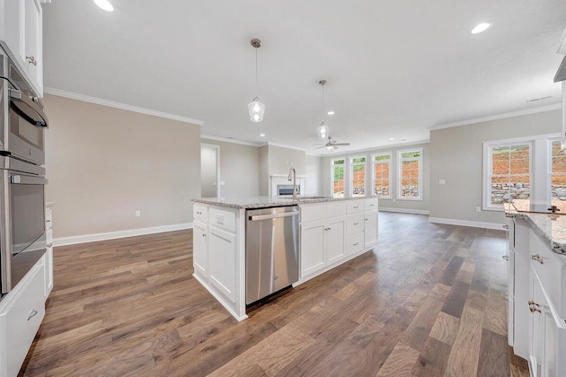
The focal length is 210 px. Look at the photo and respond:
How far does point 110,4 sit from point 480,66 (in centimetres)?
410

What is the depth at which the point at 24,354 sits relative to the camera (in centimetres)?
114

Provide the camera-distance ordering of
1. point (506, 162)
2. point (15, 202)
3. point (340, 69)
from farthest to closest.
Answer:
1. point (506, 162)
2. point (340, 69)
3. point (15, 202)

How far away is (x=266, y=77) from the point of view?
9.77ft

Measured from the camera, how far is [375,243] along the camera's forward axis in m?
3.33

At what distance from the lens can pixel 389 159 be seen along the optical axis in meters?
8.20

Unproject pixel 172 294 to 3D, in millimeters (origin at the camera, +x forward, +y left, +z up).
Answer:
(2018, 1054, -1012)

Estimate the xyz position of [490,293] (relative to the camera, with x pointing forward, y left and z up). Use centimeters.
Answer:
(199, -197, -99)

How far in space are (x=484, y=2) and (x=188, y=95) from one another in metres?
3.81

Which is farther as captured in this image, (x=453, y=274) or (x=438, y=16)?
(x=453, y=274)

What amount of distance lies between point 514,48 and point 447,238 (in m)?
3.04

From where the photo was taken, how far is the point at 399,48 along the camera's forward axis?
2.33m

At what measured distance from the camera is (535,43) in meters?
2.24

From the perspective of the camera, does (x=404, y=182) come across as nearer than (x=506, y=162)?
No

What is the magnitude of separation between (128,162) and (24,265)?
3.55 metres

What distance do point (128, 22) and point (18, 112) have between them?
4.81ft

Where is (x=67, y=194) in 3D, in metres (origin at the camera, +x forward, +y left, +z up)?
(3.56, 3.60, -0.10)

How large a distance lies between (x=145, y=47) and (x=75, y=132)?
97.5 inches

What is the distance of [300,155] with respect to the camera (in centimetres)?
869

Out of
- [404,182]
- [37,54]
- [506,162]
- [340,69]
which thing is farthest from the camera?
[404,182]

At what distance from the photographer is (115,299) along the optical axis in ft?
6.35

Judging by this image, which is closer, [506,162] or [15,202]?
[15,202]

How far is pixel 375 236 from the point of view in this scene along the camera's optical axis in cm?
332
